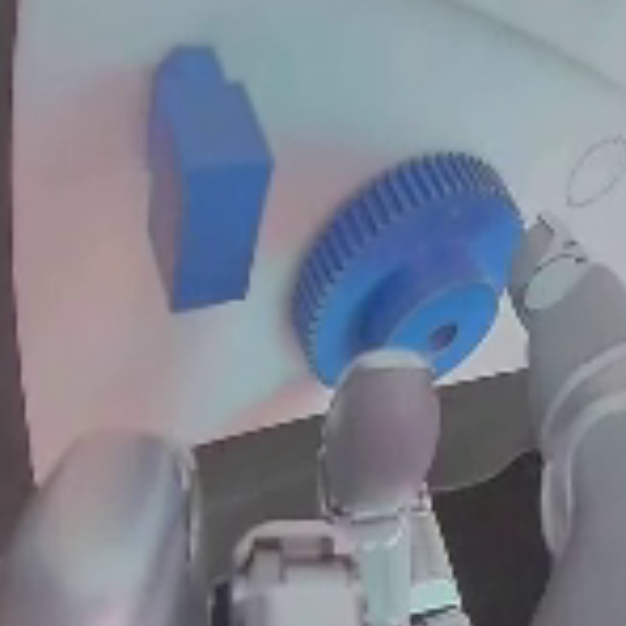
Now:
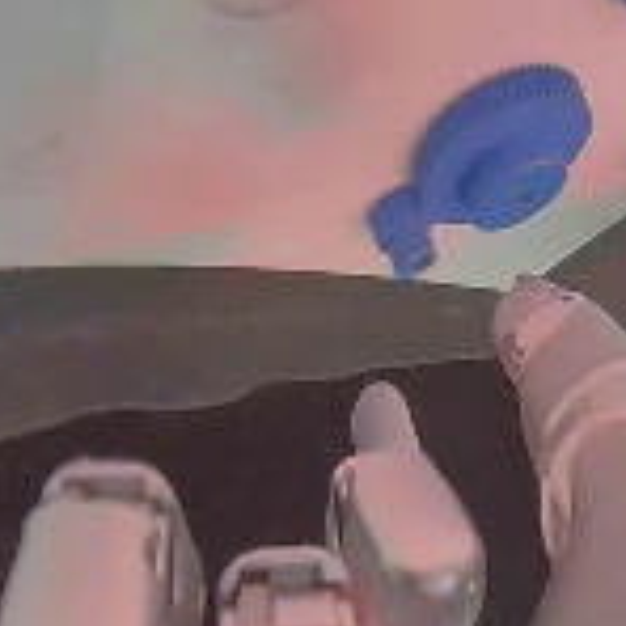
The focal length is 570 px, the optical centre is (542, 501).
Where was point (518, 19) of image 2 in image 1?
out of view
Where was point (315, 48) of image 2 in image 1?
[610, 211]
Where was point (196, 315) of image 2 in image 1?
[489, 412]
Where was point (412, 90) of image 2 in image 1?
out of view
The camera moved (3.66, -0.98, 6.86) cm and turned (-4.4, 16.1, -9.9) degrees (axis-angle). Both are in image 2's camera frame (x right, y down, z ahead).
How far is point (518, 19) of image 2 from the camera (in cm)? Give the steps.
Same point in image 1: out of view, so can't triangulate
Depth by eye ≈ 12.6 cm
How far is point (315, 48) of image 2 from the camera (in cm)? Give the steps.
Same point in image 1: (610, 211)
Lens distortion: too large to triangulate
Depth by eye ≈ 10.4 cm
